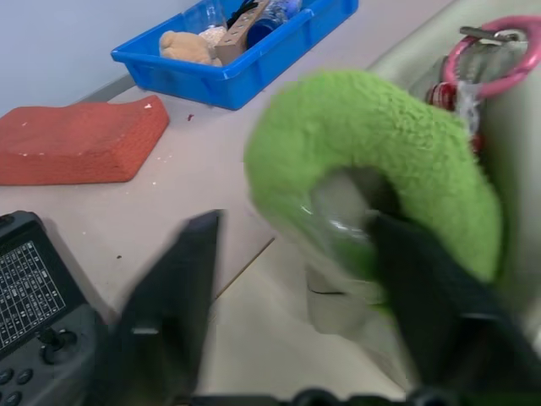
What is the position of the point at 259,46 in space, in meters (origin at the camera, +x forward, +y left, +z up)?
(0.400, 0.013, 0.189)

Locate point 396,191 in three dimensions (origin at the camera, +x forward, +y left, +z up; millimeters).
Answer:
(96, -36, 4)

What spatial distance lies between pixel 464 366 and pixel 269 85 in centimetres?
42.6

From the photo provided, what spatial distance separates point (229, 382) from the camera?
0.654 feet

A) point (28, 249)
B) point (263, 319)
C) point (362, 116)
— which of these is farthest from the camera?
point (28, 249)

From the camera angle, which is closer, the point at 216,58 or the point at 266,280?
the point at 266,280

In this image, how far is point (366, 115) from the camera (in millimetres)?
85

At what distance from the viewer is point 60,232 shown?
336 millimetres

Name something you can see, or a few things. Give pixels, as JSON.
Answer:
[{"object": "fuzzy ring", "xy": [373, 135]}]

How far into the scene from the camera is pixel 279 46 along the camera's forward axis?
0.434 metres

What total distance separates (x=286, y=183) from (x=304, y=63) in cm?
43.7

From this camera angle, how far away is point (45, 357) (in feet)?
0.646

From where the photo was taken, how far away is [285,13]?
1.705 ft

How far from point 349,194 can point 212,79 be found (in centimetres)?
34.4

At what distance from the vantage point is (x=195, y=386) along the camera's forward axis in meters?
0.086

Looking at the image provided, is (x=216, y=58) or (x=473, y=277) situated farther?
(x=216, y=58)

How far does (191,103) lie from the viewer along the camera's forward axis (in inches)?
18.41

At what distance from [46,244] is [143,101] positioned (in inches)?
8.27
